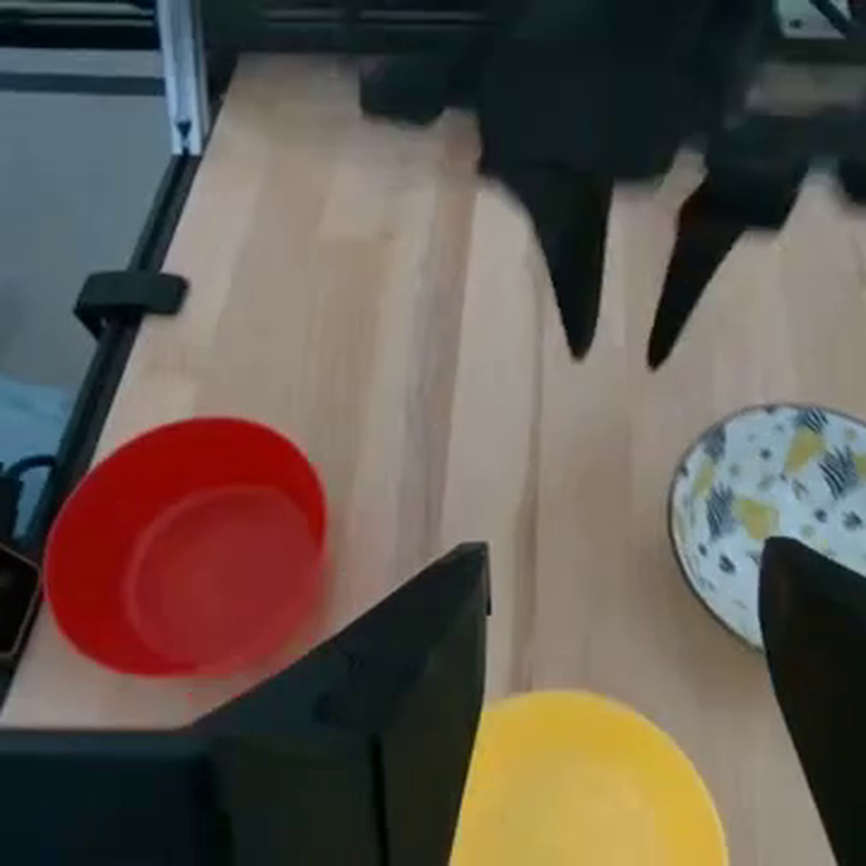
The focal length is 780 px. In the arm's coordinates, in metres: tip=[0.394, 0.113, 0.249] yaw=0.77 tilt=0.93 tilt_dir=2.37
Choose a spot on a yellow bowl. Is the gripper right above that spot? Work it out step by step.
Yellow bowl: pixel (583, 790)
Where the gripper would land: (590, 808)
Error right in the picture ≈ -0.003 m
Error up in the picture ≈ 0.007 m
Picture right, in the arm's axes = (cos(yaw), sin(yaw)) = (cos(0.77), sin(0.77)) = (0.718, 0.696)
Picture up, in the arm's axes = (-sin(yaw), cos(yaw)) = (-0.696, 0.718)
Move = error right * picture right + error up * picture up = -0.003 * (0.718, 0.696) + 0.007 * (-0.696, 0.718) = (-0.007, 0.003) m
Target = tip + move = (0.394, 0.113) + (-0.007, 0.003) = (0.387, 0.116) m
Length of the move = sqrt((-0.007)^2 + 0.003^2) = 0.008 m
Lined up (within 0.02 m)? 0.008 < 0.02, so yes
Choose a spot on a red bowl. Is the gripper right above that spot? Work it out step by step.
Red bowl: pixel (184, 566)
Where the gripper would land: (590, 808)
Error right in the picture ≈ -0.191 m
Error up in the picture ≈ 0.105 m
Picture right, in the arm's axes = (cos(yaw), sin(yaw)) = (cos(0.77), sin(0.77)) = (0.718, 0.696)
Picture up, in the arm's axes = (-sin(yaw), cos(yaw)) = (-0.696, 0.718)
Move = error right * picture right + error up * picture up = -0.191 * (0.718, 0.696) + 0.105 * (-0.696, 0.718) = (-0.210, -0.058) m
Target = tip + move = (0.394, 0.113) + (-0.210, -0.058) = (0.184, 0.055) m
Length of the move = sqrt((-0.210)^2 + (-0.058)^2) = 0.218 m
Lined up (within 0.02 m)? 0.218 >= 0.02, so no
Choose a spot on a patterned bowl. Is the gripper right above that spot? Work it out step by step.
Patterned bowl: pixel (792, 472)
Where the gripper would land: (590, 808)
Error right in the picture ≈ 0.103 m
Error up in the picture ≈ 0.147 m
Picture right, in the arm's axes = (cos(yaw), sin(yaw)) = (cos(0.77), sin(0.77)) = (0.718, 0.696)
Picture up, in the arm's axes = (-sin(yaw), cos(yaw)) = (-0.696, 0.718)
Move = error right * picture right + error up * picture up = 0.103 * (0.718, 0.696) + 0.147 * (-0.696, 0.718) = (-0.028, 0.177) m
Target = tip + move = (0.394, 0.113) + (-0.028, 0.177) = (0.366, 0.290) m
Length of the move = sqrt((-0.028)^2 + 0.177^2) = 0.179 m
Lined up (within 0.02 m)? 0.179 >= 0.02, so no
